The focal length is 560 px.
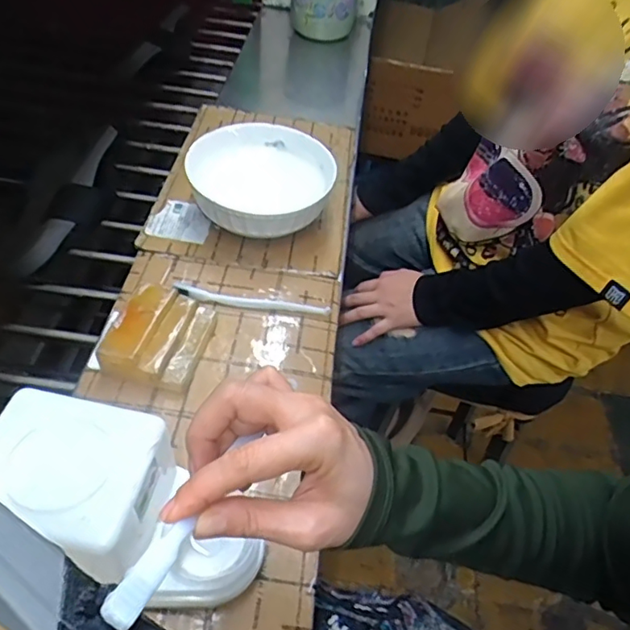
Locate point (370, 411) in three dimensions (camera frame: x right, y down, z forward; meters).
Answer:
(0.087, 0.149, 0.861)

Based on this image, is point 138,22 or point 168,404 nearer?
point 168,404

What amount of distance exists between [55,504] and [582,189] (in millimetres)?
554

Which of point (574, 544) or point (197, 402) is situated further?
point (197, 402)

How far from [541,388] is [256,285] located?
18.52 inches

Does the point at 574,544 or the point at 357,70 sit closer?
the point at 574,544

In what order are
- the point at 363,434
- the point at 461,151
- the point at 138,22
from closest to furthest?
the point at 363,434 < the point at 461,151 < the point at 138,22

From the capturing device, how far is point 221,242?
674 mm

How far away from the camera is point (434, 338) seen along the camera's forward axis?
0.740 meters

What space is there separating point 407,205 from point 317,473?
2.378 ft

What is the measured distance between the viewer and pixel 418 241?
90.8 cm

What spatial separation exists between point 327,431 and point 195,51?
1123 millimetres

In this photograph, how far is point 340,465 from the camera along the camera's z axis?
0.259m

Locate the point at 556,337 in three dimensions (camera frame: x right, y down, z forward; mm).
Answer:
(306, 29, 706)

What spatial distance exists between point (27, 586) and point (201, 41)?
120.0 cm

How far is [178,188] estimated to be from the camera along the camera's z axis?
0.741 m

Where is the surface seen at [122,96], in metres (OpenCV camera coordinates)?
(-0.352, -0.401, 1.021)

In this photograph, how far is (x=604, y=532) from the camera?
359 millimetres

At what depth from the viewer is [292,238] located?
689 millimetres

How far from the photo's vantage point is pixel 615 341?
72.0 centimetres

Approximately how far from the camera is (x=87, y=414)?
0.382 meters

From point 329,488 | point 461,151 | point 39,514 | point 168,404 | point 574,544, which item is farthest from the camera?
point 461,151

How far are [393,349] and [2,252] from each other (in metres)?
0.824
